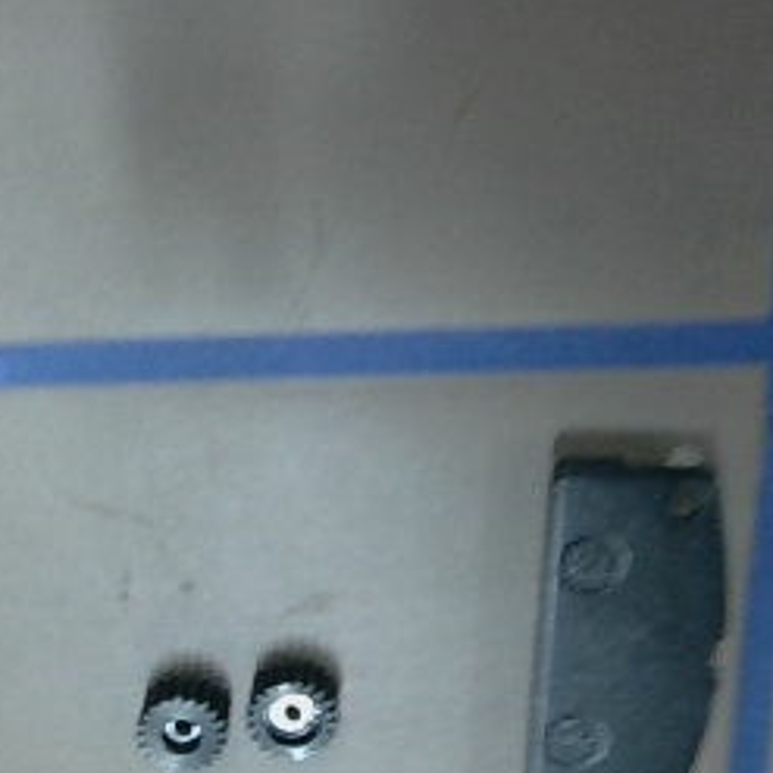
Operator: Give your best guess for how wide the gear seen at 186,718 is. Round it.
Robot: Something like 2 cm.
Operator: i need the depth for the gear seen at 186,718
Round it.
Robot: It's 34 cm away.
